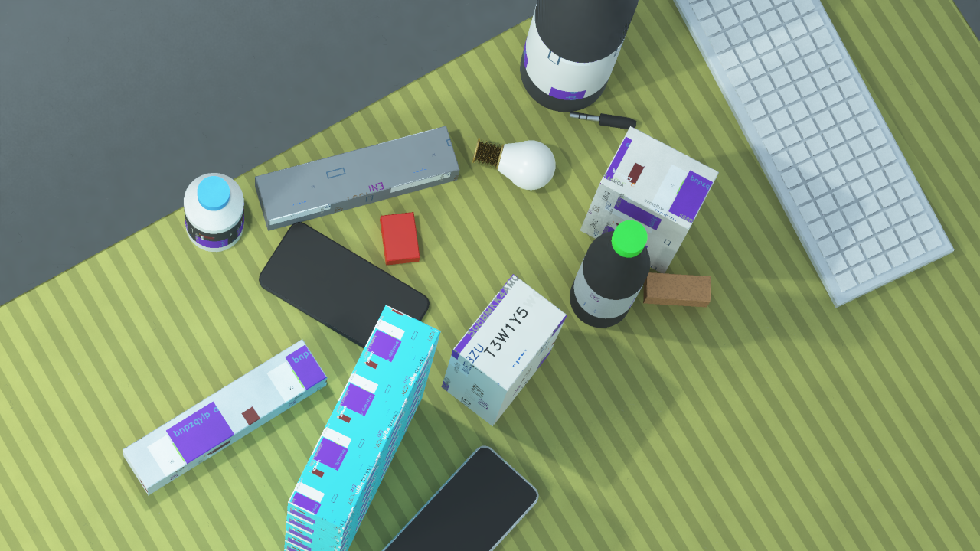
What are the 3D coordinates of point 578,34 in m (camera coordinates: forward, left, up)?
(2.673, -0.080, 0.217)

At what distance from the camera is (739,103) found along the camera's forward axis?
9.515 ft

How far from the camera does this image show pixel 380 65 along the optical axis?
362.8cm

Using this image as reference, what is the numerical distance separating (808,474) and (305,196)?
21.57 inches

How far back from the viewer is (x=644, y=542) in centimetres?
280.2

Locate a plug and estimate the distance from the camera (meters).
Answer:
(606, 119), 2.888 meters

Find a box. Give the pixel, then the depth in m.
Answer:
[225,417], 2.761 m

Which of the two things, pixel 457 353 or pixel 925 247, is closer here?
pixel 457 353

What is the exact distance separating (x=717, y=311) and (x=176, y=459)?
1.770 feet

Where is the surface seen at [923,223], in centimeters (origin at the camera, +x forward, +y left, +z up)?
(288.2, -42.1, 5.1)

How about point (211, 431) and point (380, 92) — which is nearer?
point (211, 431)

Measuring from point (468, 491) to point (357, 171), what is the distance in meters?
0.322

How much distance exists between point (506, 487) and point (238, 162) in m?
0.914

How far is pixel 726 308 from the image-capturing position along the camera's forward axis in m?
2.864

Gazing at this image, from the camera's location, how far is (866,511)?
2.826 m

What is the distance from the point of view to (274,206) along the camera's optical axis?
2813 mm

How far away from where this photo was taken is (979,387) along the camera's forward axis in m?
2.864

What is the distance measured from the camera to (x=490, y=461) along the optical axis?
9.188 ft

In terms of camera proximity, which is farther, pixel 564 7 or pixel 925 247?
pixel 925 247
